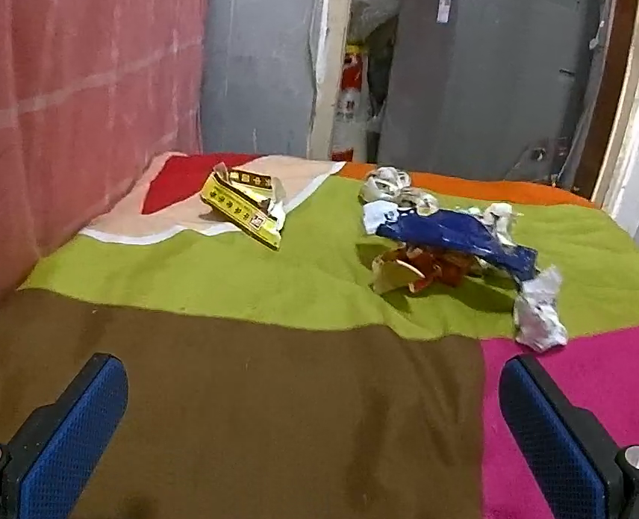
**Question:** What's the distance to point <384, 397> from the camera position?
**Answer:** roughly 203mm

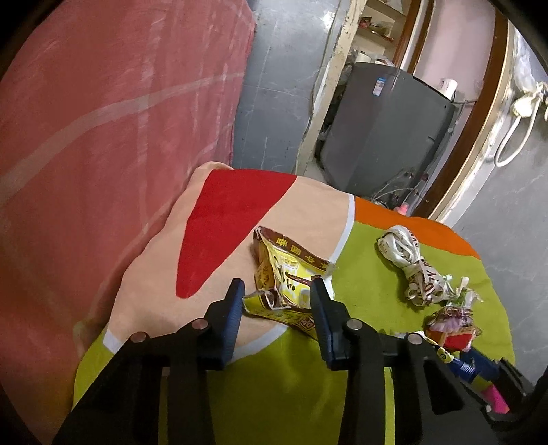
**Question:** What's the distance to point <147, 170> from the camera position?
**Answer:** roughly 126mm

